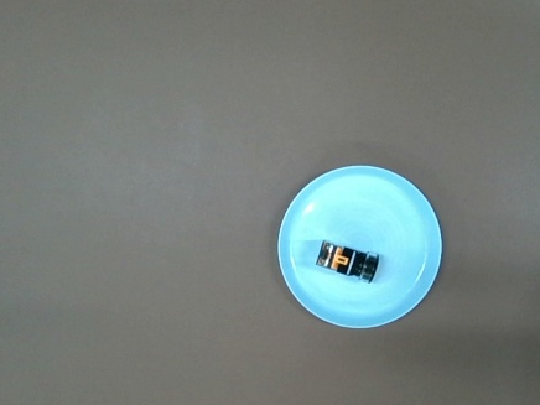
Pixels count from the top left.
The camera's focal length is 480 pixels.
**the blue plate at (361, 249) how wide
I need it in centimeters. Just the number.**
18.8

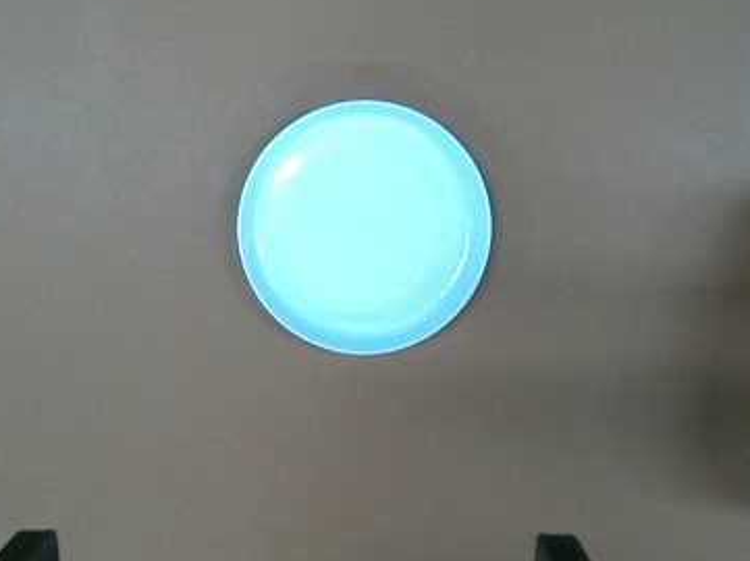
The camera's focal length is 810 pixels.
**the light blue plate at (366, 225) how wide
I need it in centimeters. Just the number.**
18.8

